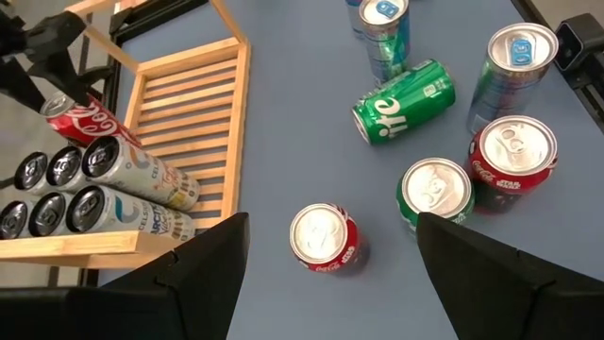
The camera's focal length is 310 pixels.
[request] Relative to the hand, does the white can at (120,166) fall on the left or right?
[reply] left
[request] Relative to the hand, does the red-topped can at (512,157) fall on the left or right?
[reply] right
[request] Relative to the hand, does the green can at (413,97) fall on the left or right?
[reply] right
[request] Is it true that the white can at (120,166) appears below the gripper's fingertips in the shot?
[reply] no
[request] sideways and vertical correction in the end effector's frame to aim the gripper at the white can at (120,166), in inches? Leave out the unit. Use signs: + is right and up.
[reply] -8.8, -2.3
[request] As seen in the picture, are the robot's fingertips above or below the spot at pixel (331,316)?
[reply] above
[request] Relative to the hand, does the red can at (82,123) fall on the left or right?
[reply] left
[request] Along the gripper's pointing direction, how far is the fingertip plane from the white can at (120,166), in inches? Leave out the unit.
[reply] 9.1
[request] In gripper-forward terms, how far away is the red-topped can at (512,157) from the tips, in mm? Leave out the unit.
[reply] 145
